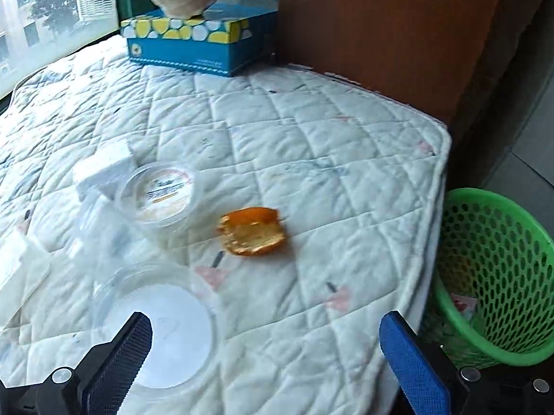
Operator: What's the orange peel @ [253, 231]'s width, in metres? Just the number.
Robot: 0.047
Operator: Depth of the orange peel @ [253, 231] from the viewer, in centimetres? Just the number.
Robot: 20.6
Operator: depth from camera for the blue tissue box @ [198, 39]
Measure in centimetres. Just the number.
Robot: 33.2
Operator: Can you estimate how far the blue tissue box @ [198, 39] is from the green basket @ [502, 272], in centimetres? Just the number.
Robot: 61.1
